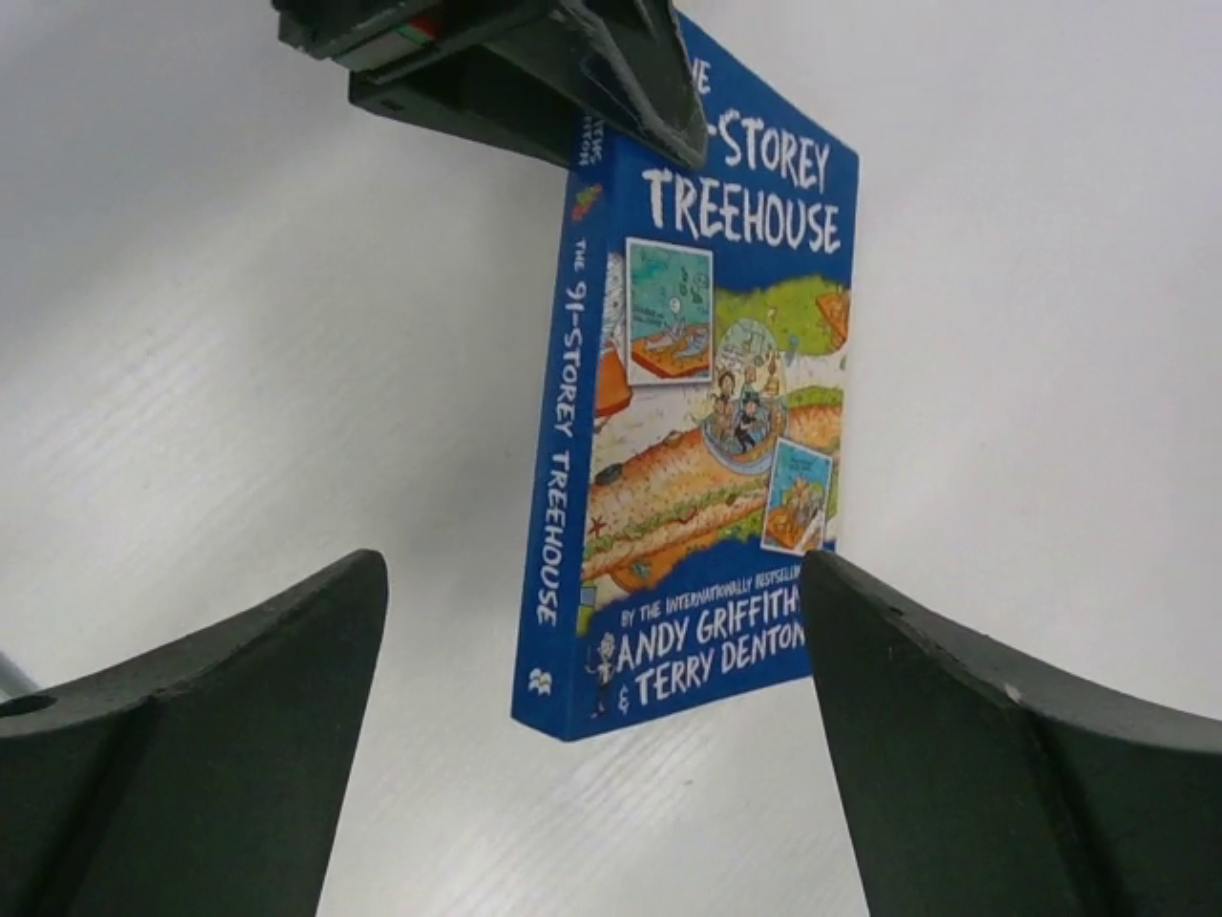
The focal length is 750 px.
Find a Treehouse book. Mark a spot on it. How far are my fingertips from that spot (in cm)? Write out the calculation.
Where the fingertips would meet: at (592, 567), depth: about 14.9 cm
Treehouse book: at (690, 469), depth: about 21.5 cm
Ahead = object depth - fingertip depth = 21.5 - 14.9 = 6.6 cm
Right of the fingertips: about 2.6 cm
Down from the fingertips: about -1.9 cm
Straight-line distance = sqrt(ahead^2 + right^2 + down^2) = sqrt(6.6^2 + 2.6^2 + (-1.9)^2) = 7.3 cm
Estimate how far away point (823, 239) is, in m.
0.27
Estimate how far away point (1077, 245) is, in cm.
33.2
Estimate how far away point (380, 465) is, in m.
0.27
